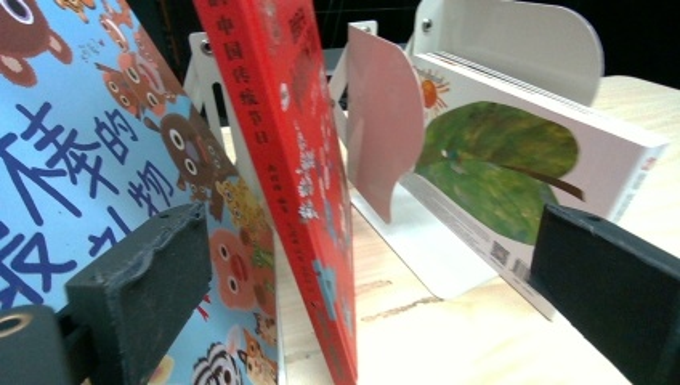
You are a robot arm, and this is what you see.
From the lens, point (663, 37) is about 122.1 centimeters away.
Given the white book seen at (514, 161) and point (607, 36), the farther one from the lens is point (607, 36).
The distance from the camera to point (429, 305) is 23.6 centimeters.
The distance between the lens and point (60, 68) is 12.3 centimeters.
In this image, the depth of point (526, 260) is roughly 22.8 centimeters.
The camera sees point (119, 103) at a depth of 14.8 centimeters.
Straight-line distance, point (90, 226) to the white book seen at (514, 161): 21.7 centimeters.
